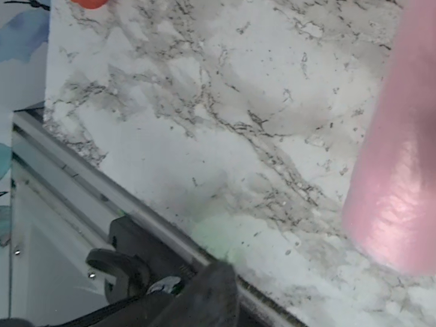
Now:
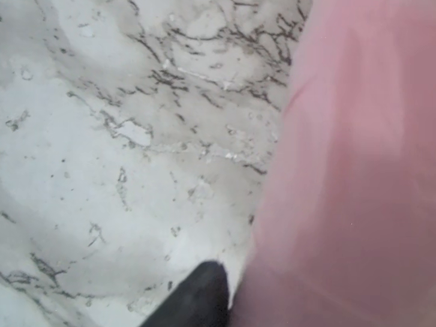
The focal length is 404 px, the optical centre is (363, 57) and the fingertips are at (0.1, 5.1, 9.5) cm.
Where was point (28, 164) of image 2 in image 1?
[248, 54]
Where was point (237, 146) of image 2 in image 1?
[375, 33]
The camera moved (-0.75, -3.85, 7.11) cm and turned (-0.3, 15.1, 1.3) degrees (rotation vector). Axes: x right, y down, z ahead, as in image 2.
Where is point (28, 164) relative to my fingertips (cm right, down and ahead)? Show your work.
Same point in image 1: (248, 54)
Lens distortion: small
Corrected for the turn = (248, 54) rotated by (0.3, -15.1, -1.3) degrees = (120, 56)
Parallax in y = 56 − 164 = -108 px
Pixels from centre = 56 − 57 = -1 px
Depth = (focal length × move down − pixels from centre × move ahead) ÷ parallax = (404 × (-3.85) − (-1) × 7.11) ÷ (-108) = (-1555.4 − (-7.11)) ÷ (-108) = -1548.29 ÷ (-108) = 14.3 cm
Right of the camera ≈ -11.9 cm
Down from the camera ≈ 3.5 cm
From the fingertips = (right, down, depth) − fingertips = (-11.9, 3.5, 14.3) − (0.1, 5.1, 9.5) = (-12.0, -1.6, 4.8) cm
Is that point where the fingertips would close? no
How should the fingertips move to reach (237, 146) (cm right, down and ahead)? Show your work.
Same point in image 1: (375, 33)
Lens distortion: small
Corrected for the turn = (375, 33) rotated by (0.3, -15.1, -1.3) degrees = (266, 31)
Parallax in y = 31 − 146 = -115 px
Pixels from centre = 31 − 57 = -26 px
Depth = (focal length × move down − pixels from centre × move ahead) ÷ parallax = (404 × (-3.85) − (-26) × 7.11) ÷ (-115) = (-1555.4 − (-184.86)) ÷ (-115) = -1370.54 ÷ (-115) = 11.9 cm
Right of the camera = (x − centre x) × depth ÷ focal length = (237 − 363) × 11.9 ÷ 404 = -3.7 cm
Down from the camera = (y − centre y) × depth ÷ focal length = (146 − 57) × 11.9 ÷ 404 = 2.6 cm
From the fingertips = (right, down, depth) − fingertips = (-3.7, 2.6, 11.9) − (0.1, 5.1, 9.5) = (-3.8, -2.5, 2.4) cm
Is that point where the fingertips would close? no
